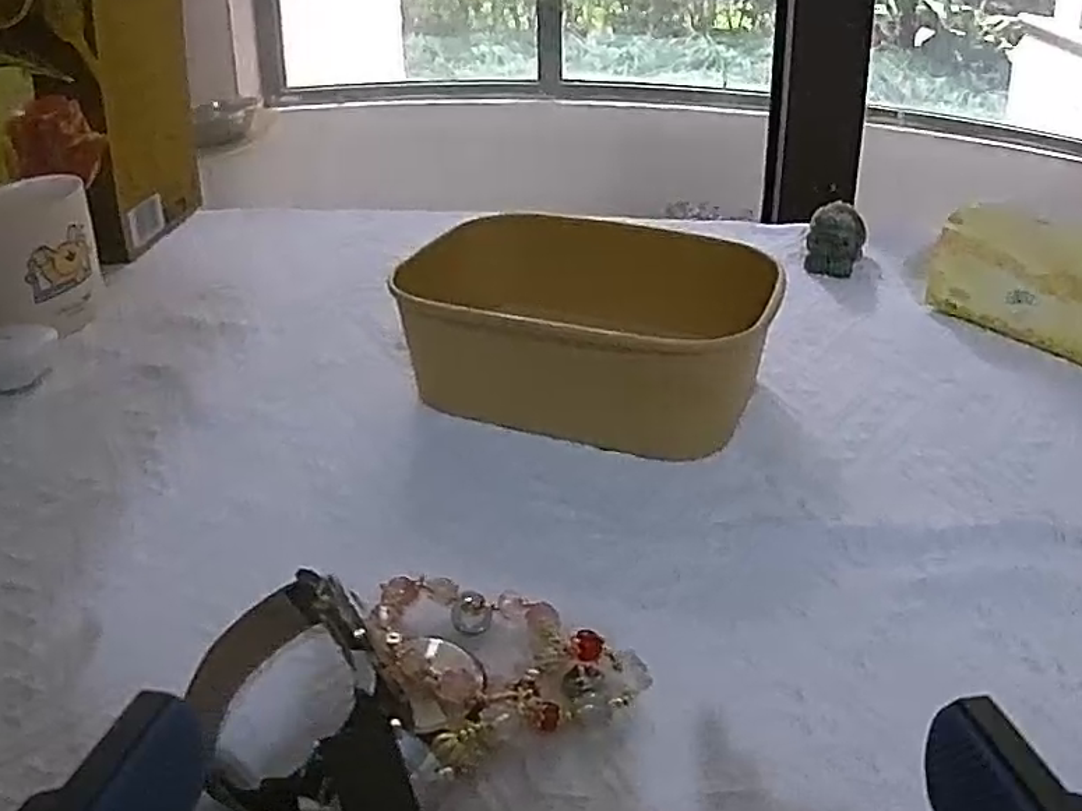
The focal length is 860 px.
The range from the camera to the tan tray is 43.1 cm.
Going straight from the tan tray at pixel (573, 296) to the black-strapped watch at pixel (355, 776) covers 30.3 cm.
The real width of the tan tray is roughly 14.8 cm.
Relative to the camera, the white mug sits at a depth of 40.4 cm.
